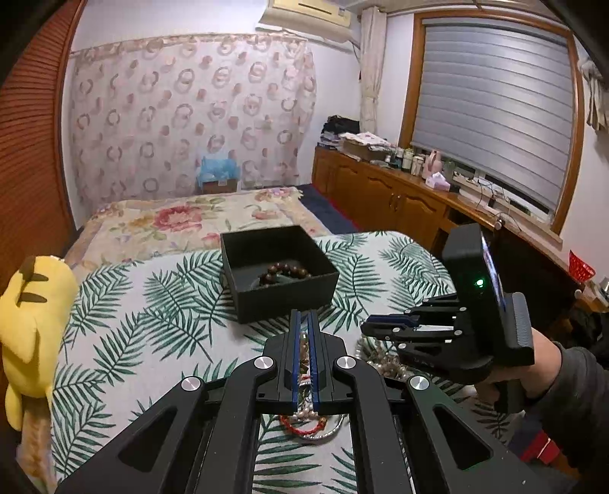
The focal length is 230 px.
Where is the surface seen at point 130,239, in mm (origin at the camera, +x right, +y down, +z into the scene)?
(-786, -87, 848)

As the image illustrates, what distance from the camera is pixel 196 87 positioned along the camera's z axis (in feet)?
4.630

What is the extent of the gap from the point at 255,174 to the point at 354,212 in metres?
0.995

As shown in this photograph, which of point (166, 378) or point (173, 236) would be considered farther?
point (173, 236)

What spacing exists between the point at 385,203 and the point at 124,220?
1.673 metres

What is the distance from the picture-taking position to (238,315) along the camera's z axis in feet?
0.858

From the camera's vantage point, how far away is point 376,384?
0.066 m

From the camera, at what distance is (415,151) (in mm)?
1767

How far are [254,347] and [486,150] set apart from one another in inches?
73.66

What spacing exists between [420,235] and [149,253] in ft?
4.918

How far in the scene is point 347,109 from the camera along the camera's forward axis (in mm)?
2074

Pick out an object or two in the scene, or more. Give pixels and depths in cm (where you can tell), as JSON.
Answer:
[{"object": "brown bead bracelet", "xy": [283, 271]}, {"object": "yellow plush toy", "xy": [34, 323]}, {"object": "black open box", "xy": [289, 300], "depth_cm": 27.7}, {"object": "wooden cabinet", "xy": [380, 198], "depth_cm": 163.1}, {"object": "bed", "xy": [182, 220], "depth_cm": 105.6}]

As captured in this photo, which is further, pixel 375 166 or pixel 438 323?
pixel 375 166

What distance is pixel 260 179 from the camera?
7.051 feet

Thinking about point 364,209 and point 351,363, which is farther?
point 364,209

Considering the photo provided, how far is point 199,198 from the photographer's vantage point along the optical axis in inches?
50.13

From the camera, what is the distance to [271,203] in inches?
52.91

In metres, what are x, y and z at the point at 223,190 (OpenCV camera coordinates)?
(-0.665, -0.570, 1.810)
